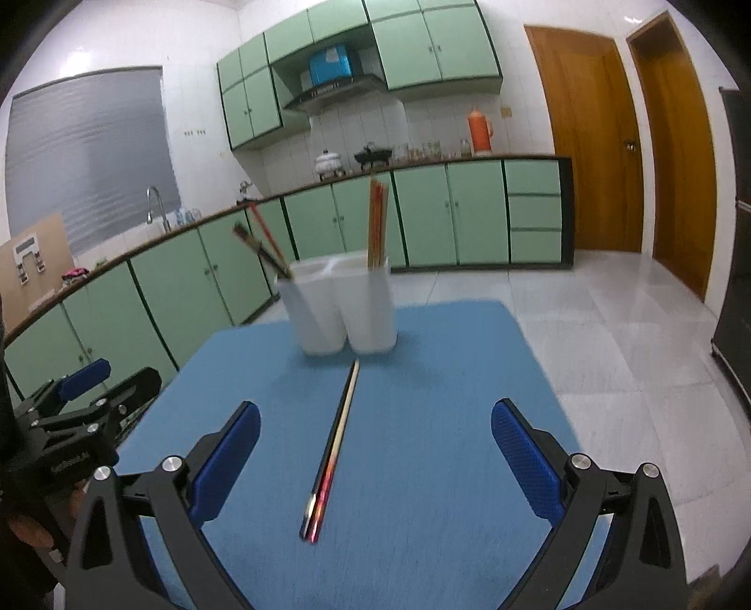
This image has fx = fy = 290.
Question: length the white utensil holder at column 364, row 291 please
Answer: 13.6 cm.

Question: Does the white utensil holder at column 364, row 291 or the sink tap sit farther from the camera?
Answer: The sink tap.

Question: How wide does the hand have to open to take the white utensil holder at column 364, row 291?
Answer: 6.8 cm.

